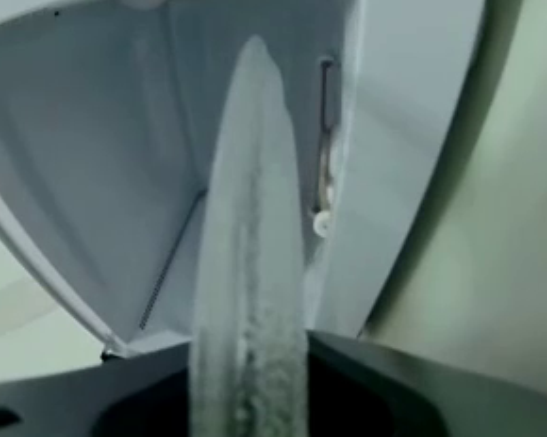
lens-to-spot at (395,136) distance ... 86 mm.
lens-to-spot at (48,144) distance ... 153 mm.
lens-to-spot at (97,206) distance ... 210 mm.
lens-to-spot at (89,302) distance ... 213 mm.
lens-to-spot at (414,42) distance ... 63 mm.
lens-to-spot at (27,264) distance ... 170 mm.
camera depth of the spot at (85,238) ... 204 mm.
